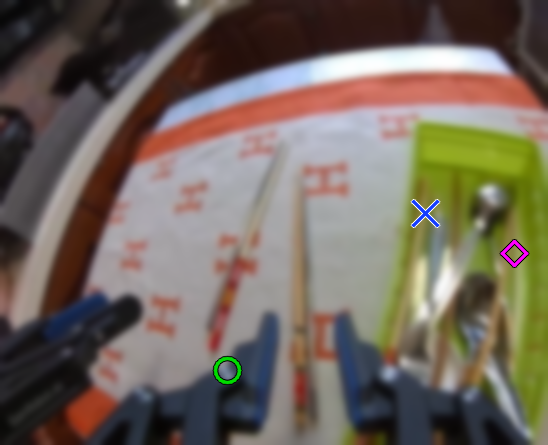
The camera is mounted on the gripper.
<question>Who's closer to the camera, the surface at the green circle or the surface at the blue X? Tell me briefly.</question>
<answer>The surface at the green circle is in front.</answer>
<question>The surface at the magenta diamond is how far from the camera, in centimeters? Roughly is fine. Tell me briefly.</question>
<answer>I'd estimate 15 cm.</answer>
